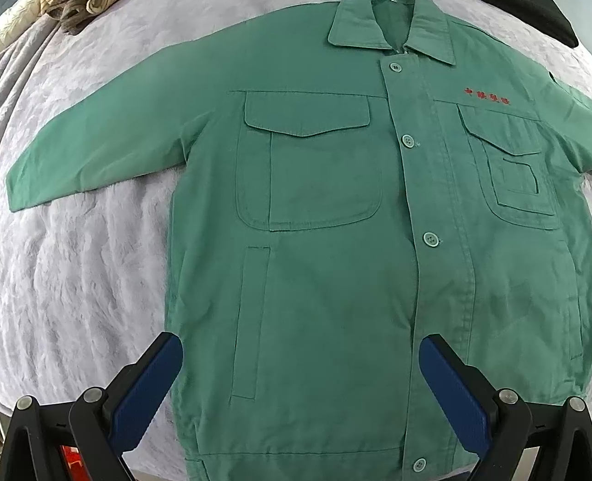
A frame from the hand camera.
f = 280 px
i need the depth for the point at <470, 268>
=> 157 mm
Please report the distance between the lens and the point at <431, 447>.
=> 126 mm
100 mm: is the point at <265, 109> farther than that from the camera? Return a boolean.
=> True
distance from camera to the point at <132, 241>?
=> 219 mm
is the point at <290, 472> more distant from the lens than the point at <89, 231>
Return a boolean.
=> False
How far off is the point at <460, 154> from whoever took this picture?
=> 183 mm
